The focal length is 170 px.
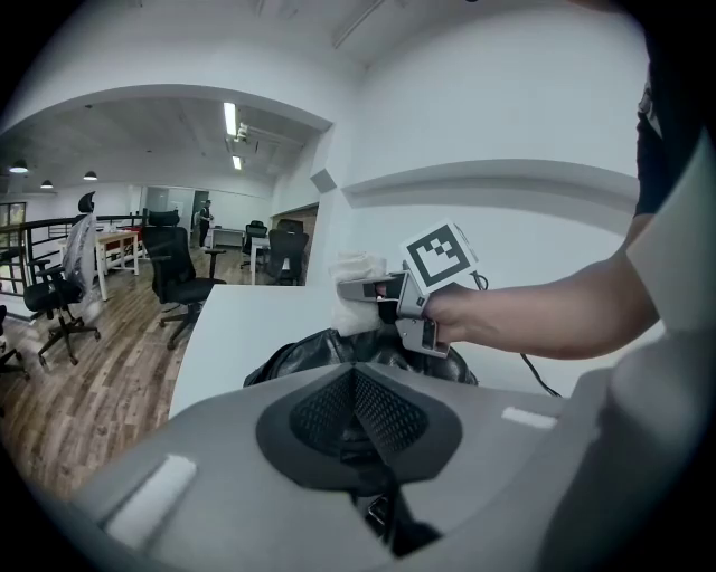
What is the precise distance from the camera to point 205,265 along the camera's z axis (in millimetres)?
3199

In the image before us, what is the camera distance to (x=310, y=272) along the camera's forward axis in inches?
73.10

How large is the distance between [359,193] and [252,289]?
1287mm

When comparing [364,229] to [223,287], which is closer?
[223,287]

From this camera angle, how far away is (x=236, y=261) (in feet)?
12.757

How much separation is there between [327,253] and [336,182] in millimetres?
661

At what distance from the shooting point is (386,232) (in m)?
1.197

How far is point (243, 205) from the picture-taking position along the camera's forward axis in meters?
4.747

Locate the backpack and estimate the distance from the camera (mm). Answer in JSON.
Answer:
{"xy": [301, 352], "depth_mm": 287}

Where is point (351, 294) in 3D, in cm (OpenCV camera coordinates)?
(-0.1, 1.8, 24.7)

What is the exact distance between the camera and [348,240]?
1.600 metres

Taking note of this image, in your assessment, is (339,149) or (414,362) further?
(339,149)

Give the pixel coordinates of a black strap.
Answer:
(387, 521)

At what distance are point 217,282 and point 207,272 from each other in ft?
7.506

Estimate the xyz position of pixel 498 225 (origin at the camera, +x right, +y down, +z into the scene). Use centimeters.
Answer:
(66.7, -26.3, 61.3)

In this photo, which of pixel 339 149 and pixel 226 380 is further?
pixel 339 149

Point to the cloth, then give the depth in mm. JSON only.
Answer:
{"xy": [358, 268], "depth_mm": 253}

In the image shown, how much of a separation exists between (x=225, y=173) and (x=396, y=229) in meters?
6.152

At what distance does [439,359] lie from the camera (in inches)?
8.70

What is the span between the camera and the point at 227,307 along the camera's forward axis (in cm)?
46.6
